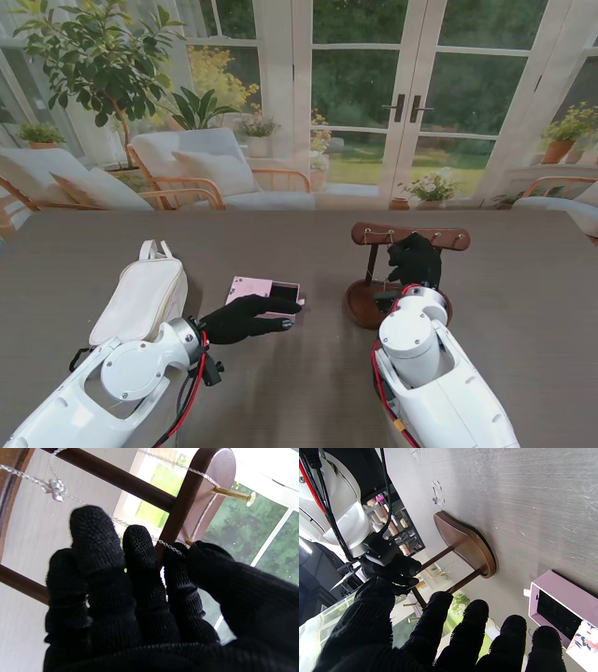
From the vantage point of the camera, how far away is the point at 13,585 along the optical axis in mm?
171

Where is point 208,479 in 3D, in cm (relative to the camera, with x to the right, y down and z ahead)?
(4.1, -5.6, 11.7)

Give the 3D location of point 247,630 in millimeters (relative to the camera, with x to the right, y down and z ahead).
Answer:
(35, 25, 61)

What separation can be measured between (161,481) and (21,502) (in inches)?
15.16

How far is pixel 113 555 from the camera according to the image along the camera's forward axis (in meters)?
0.072

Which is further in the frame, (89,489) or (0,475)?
(89,489)

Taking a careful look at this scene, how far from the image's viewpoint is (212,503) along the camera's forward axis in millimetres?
134

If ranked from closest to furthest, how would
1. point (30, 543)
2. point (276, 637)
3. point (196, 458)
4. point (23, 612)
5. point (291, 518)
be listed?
point (276, 637) < point (196, 458) < point (30, 543) < point (23, 612) < point (291, 518)

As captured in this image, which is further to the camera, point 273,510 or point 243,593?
point 273,510

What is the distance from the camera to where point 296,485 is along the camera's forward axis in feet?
1.572

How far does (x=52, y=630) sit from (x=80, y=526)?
0.192ft

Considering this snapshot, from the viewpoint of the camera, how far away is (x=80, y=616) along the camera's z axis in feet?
0.296

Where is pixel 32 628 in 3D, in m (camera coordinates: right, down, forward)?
(-0.244, 0.143, 0.353)

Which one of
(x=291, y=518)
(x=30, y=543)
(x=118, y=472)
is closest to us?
(x=118, y=472)

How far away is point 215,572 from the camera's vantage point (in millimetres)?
74

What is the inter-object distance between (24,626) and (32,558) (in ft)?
0.517

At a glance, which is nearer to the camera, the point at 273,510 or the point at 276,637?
the point at 276,637

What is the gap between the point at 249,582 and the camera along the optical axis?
6.5cm

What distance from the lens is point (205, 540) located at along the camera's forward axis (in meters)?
0.546

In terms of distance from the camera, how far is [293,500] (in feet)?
1.600

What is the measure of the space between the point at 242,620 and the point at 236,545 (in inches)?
21.17

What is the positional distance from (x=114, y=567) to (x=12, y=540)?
0.664 ft

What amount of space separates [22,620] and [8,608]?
0.065 metres
